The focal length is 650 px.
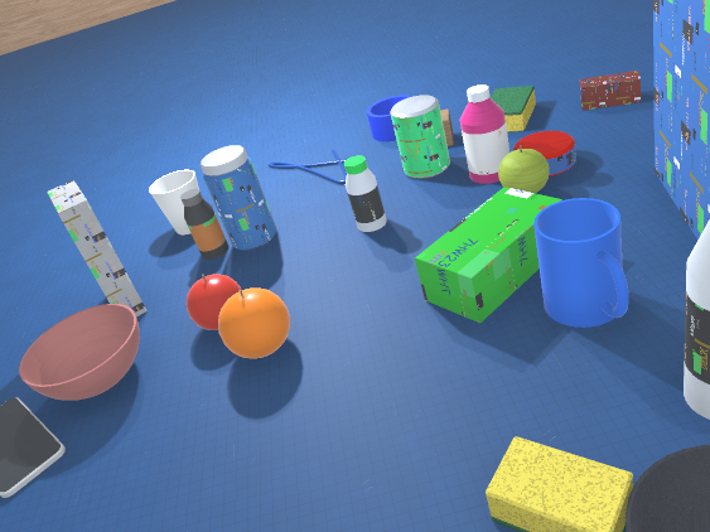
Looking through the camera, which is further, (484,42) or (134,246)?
(484,42)

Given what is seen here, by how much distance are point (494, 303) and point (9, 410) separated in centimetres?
59.0

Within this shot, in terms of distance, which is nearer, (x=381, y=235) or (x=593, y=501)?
(x=593, y=501)

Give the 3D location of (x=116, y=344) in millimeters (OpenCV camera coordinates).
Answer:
(-307, 101, 830)

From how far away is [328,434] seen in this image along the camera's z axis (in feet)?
2.076

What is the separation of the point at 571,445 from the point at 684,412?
98 mm

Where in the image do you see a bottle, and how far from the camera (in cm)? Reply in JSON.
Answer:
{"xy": [363, 196], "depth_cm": 88.9}

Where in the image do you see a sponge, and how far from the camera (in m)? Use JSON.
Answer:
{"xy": [560, 498], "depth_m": 0.478}

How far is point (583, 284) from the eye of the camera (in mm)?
633

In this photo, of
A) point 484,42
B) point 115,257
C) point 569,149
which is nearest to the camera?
point 115,257

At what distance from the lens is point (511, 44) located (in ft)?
4.637

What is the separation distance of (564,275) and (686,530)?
245 mm

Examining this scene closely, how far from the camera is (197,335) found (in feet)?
2.693

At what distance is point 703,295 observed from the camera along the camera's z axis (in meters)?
0.481

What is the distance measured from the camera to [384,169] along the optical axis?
1073 millimetres

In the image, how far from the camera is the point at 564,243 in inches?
24.13

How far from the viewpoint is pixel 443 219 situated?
0.898 m

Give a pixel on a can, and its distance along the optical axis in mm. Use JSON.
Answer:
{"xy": [420, 136], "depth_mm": 967}

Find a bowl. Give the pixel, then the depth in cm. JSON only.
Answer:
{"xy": [82, 353], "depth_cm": 82.8}

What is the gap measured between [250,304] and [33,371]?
291 mm

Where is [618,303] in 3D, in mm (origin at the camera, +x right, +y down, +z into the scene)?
(243, 34, 606)
